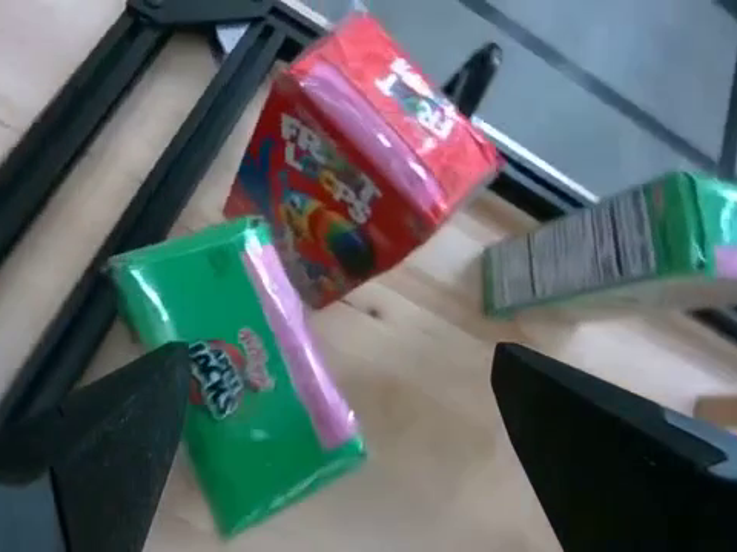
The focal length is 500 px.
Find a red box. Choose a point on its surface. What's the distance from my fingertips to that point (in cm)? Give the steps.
Where the fingertips would meet: at (349, 367), depth ≈ 11.0 cm
Red box: at (353, 160), depth ≈ 16.0 cm
Ahead = object depth - fingertip depth = 16.0 - 11.0 = 5.0 cm
Right of the fingertips ≈ 0.6 cm
Down from the fingertips ≈ -5.8 cm
Straight-line distance = √(ahead² + right² + down²) = √(5.0² + 0.6² + (-5.8)²) = 7.7 cm
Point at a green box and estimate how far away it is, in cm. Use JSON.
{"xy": [246, 368], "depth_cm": 12.3}
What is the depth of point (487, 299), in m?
0.295
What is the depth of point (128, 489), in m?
0.077
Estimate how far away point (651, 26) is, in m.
1.847
